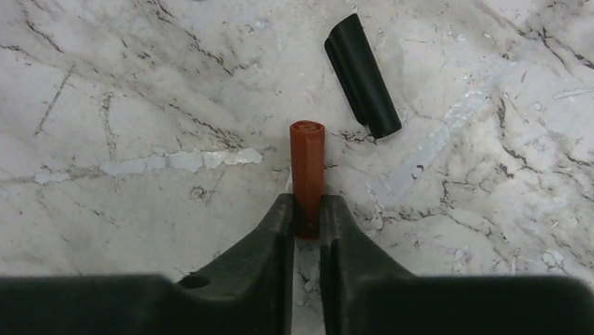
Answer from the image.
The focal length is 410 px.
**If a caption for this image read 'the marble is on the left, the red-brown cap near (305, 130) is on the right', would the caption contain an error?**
no

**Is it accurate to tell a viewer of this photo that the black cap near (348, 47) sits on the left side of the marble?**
no

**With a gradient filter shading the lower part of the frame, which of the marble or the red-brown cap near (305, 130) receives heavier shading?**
the red-brown cap

